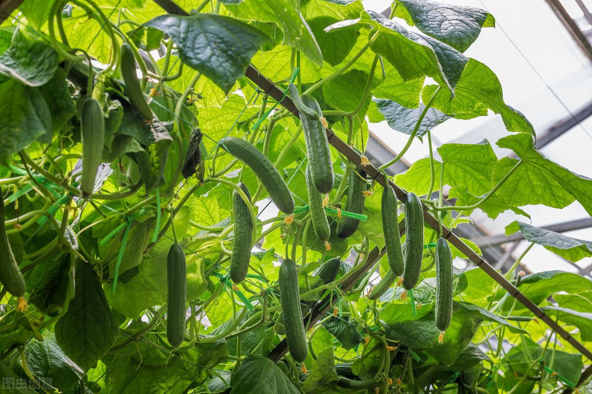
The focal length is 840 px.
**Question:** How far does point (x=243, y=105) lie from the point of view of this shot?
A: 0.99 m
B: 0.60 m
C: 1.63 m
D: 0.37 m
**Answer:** C: 1.63 m

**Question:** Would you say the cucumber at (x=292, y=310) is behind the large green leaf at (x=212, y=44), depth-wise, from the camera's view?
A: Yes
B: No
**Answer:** A: Yes

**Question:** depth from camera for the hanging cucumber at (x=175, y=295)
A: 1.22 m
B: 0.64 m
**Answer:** A: 1.22 m

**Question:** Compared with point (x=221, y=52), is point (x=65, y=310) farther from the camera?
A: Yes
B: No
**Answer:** A: Yes

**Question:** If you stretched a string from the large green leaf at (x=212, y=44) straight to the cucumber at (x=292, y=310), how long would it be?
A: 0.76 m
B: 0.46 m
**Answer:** B: 0.46 m

